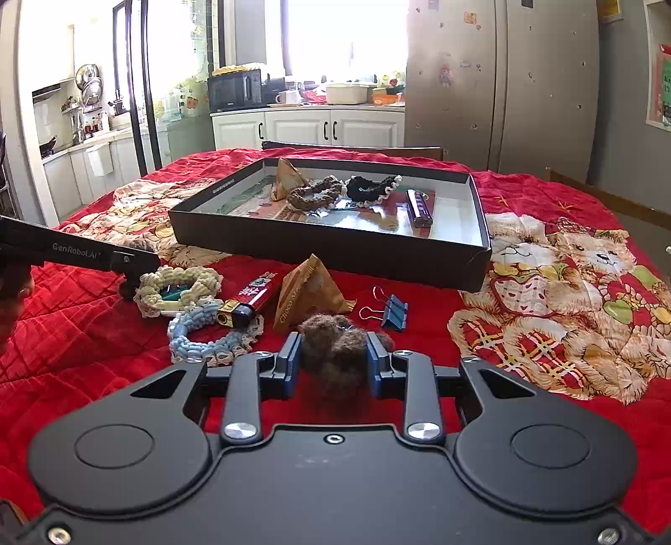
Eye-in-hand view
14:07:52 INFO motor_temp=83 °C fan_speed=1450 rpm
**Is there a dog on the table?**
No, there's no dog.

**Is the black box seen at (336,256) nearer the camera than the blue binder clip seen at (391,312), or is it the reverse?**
The blue binder clip.

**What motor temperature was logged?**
The logged motor temperature was 83 °C.

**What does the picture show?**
A gripper faces a table with a red quilted cover, holding scrunchies, small packets, a clip and an open shallow box, with a kitchen behind.

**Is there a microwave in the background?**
Yes, on the counter.

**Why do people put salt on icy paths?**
Salt lowers the freezing point of water, so it helps the ice melt.

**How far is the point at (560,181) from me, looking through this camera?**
549 millimeters.

